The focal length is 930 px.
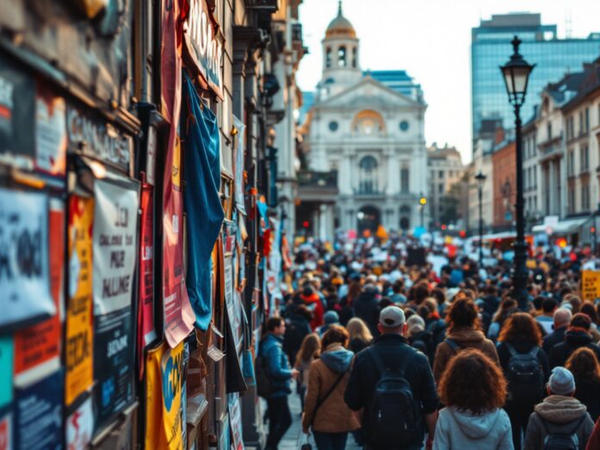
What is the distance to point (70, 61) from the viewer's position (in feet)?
10.0

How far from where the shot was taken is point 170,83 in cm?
499

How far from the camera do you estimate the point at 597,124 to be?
51.9 metres

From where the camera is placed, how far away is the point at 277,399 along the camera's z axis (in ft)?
32.4

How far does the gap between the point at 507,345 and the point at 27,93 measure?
621 centimetres

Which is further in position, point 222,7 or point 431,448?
point 222,7

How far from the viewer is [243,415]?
10963 millimetres

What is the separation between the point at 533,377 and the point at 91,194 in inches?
208

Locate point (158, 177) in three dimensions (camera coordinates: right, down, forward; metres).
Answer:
(-0.72, -0.24, 4.76)

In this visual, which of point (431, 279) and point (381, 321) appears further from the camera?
point (431, 279)

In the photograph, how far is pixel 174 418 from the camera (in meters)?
4.91

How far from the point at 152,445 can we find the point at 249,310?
23.5 ft

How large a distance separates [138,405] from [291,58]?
28349 millimetres

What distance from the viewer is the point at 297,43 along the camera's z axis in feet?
114

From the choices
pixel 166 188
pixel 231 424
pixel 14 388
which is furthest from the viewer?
pixel 231 424

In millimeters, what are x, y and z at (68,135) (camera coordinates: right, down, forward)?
(-757, -294, 3050)

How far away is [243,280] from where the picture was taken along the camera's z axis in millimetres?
10182

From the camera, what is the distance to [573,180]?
57813mm

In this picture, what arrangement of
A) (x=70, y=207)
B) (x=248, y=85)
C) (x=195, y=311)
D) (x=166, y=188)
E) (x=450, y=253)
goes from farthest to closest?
(x=450, y=253)
(x=248, y=85)
(x=195, y=311)
(x=166, y=188)
(x=70, y=207)

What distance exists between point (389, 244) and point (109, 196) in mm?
57961

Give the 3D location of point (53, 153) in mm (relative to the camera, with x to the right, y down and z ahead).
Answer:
(-754, -218, 2858)

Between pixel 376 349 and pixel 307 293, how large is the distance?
7.99 metres

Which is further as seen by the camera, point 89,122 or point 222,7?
point 222,7
